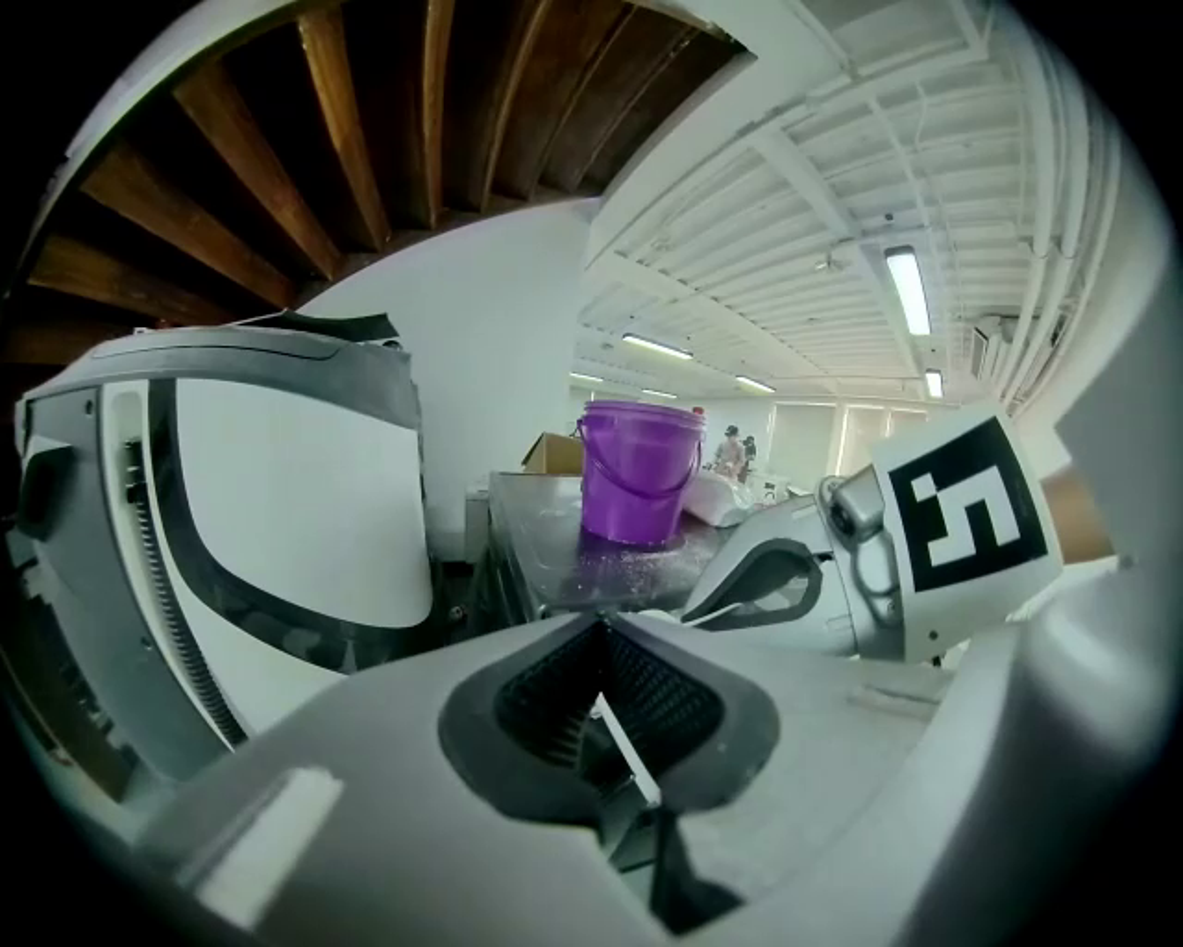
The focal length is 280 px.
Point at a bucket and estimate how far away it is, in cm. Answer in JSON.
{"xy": [642, 452], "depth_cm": 30.4}
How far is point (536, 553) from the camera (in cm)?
26.7
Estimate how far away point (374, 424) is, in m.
0.26
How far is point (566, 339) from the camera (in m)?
1.62
